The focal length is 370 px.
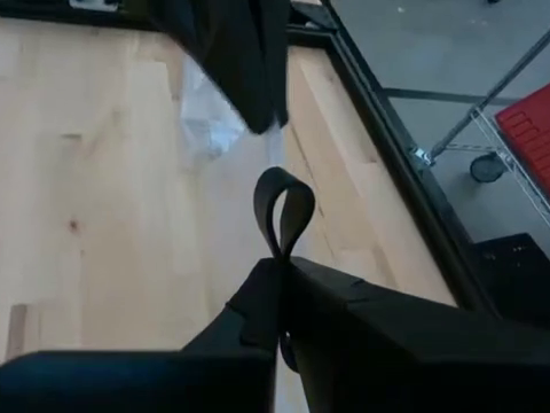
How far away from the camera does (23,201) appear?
0.889 feet

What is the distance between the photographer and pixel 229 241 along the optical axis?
311mm

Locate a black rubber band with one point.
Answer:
(283,212)

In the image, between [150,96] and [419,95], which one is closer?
[150,96]

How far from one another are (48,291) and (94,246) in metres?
0.04

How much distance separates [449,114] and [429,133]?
255mm

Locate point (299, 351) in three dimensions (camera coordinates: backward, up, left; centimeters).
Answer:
(-9.2, -3.6, -0.6)

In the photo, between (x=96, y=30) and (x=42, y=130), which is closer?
(x=42, y=130)

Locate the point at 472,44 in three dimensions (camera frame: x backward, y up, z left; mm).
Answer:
(-2533, 1057, -1280)

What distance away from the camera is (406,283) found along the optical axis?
34.5cm

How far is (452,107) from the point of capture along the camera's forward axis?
2.00m

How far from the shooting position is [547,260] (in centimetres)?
65.3

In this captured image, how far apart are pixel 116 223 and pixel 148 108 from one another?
137 mm

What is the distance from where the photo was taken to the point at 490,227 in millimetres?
1543

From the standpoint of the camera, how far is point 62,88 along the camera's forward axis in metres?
0.34

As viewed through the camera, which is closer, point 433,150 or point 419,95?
point 433,150

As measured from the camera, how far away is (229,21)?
12.5cm

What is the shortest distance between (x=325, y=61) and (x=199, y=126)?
242 millimetres
